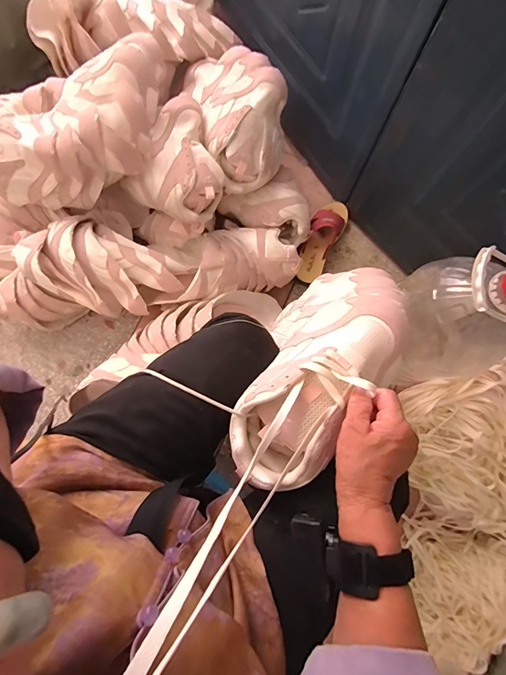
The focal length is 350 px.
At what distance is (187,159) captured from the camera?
25.78 inches

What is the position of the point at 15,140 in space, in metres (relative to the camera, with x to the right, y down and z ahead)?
(-0.422, -0.350, 0.624)

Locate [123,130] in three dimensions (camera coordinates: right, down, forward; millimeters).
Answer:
(-221, -354, 600)

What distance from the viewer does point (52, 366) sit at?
0.837 metres

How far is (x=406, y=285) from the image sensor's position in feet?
2.105

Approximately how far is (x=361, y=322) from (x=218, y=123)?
1.731 feet

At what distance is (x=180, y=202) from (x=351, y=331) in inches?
18.17

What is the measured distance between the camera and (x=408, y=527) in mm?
778

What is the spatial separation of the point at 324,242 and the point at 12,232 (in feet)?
2.288

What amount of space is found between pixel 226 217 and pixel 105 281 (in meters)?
0.326

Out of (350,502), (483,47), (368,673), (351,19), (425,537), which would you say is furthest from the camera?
(425,537)

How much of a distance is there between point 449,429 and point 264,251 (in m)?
0.498

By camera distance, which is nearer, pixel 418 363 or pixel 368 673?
pixel 368 673

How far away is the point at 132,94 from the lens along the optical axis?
578 millimetres

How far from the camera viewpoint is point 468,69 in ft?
1.530

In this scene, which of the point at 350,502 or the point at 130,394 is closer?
the point at 350,502

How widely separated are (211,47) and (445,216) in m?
0.605

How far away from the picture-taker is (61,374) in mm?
826

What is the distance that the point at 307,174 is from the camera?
35.96 inches

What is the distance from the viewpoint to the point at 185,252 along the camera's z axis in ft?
2.645

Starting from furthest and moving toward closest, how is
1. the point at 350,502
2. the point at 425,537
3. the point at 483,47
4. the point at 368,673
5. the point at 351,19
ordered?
the point at 425,537 → the point at 351,19 → the point at 483,47 → the point at 350,502 → the point at 368,673

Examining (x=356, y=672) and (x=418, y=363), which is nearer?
(x=356, y=672)

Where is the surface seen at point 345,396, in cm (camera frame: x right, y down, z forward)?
(9.5, 6.1, 36.4)
